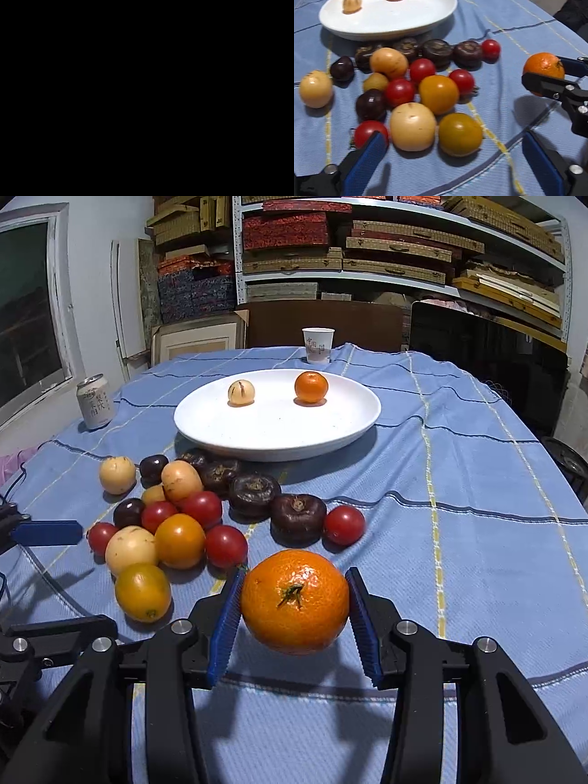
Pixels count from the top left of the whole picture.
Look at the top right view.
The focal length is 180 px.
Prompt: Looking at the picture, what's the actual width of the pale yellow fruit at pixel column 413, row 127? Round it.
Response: 4 cm

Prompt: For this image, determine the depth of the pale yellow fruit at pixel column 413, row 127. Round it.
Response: 13 cm

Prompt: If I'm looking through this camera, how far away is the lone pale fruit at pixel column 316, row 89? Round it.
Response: 14 cm

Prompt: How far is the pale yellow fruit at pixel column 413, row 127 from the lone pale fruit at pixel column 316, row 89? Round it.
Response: 11 cm

